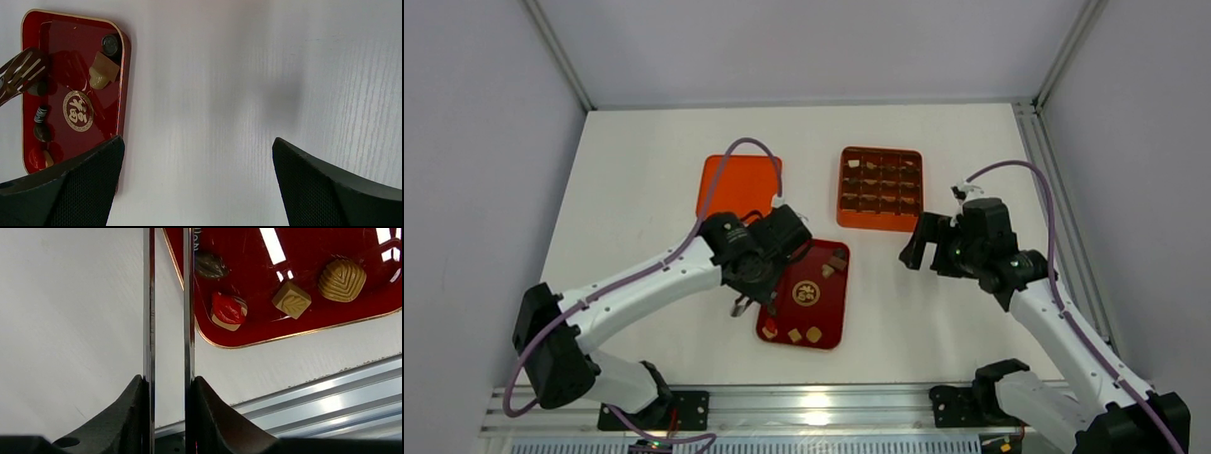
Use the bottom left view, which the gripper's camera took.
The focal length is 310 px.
Operator: Quick one: depth of the tan square at [291, 300]? (Unit: cm)
Robot: 23.4 centimeters.
Operator: What gripper opening do I need for the tan square at [291, 300]? (Unit: cm)
Robot: 2.5 centimeters.
